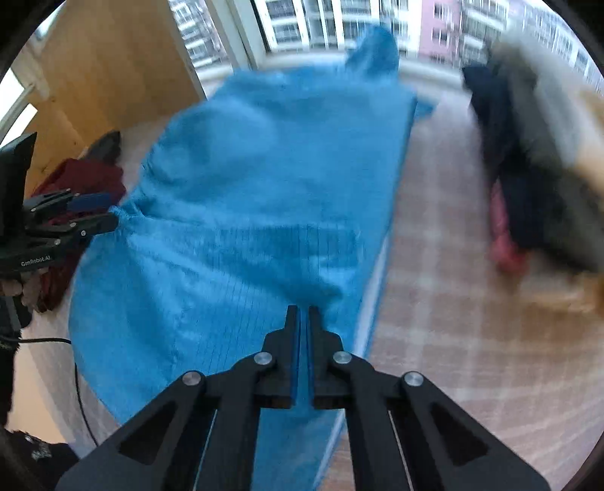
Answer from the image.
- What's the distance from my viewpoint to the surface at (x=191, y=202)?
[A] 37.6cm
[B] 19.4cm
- B
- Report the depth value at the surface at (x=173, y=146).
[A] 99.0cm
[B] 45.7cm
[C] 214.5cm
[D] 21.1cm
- D
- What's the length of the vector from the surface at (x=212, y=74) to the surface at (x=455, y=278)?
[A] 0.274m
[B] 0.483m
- B
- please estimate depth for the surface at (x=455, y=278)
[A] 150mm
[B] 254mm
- A
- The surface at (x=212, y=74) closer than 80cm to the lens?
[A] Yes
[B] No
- A
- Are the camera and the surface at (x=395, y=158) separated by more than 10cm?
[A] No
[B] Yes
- B
